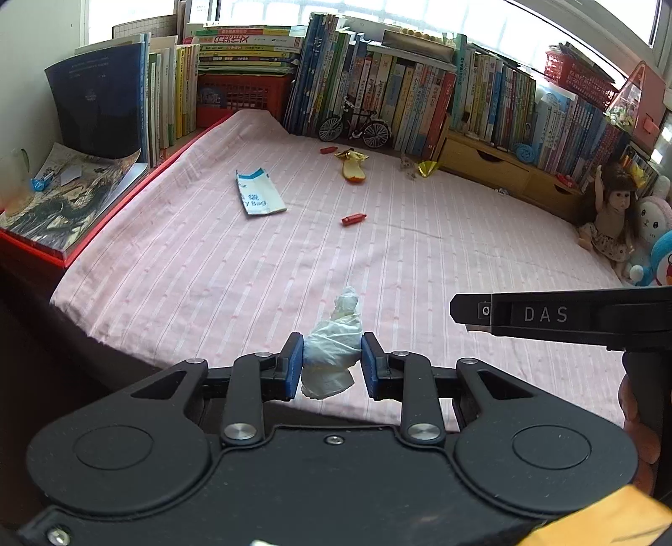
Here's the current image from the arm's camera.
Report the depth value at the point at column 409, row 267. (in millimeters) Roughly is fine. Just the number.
433
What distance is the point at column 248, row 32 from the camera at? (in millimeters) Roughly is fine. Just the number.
545
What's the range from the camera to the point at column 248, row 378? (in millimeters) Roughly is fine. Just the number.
87
